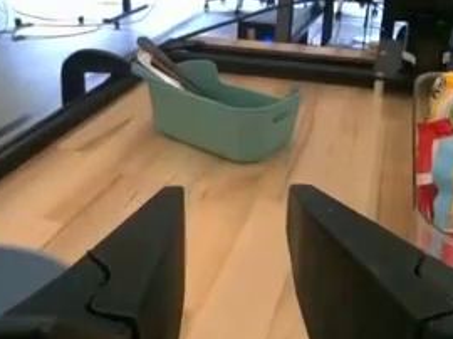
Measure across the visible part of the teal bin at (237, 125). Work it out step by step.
Actual span: about 15.1 cm
Edges: (148, 87), (290, 134)
Span in pixels = sqrt((290 - 148)^2 + (134 - 87)^2) = 150 px
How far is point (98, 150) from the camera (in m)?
0.549
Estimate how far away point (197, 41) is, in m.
0.856
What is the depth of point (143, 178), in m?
0.495
